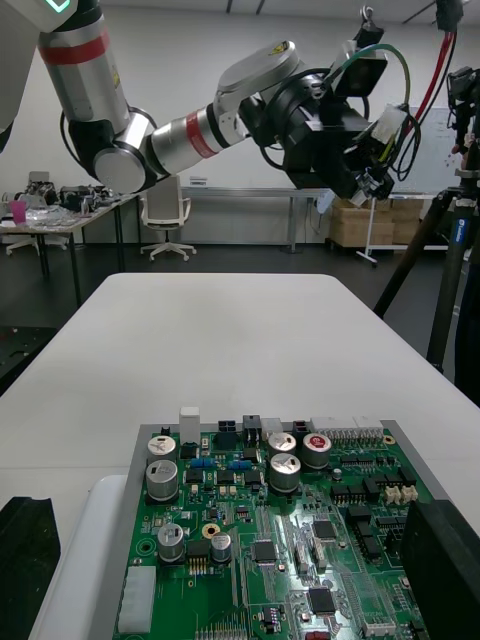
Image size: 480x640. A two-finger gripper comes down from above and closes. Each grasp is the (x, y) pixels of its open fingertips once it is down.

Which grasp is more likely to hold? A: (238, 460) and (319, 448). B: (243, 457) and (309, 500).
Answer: B

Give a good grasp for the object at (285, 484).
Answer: [[276, 430], [293, 515]]

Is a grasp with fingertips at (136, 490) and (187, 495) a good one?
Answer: Yes

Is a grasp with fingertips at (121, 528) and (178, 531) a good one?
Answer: No

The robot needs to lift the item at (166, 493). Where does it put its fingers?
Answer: [[128, 491], [196, 482]]

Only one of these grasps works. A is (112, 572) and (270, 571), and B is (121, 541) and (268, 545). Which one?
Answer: B

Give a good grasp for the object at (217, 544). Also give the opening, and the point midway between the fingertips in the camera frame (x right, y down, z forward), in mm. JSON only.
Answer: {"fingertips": [[128, 551], [258, 546]], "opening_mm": 64, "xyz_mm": [-20, 113, 192]}

